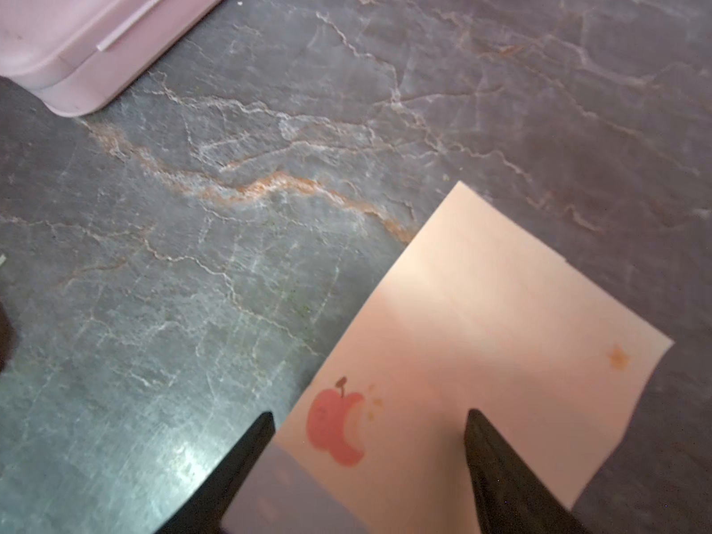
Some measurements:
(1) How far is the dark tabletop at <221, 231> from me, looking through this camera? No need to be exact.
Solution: 12 cm.
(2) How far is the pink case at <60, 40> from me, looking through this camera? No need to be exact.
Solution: 11 cm.
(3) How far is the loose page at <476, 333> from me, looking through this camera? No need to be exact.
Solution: 11 cm.
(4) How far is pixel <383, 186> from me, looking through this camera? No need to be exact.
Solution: 12 cm.
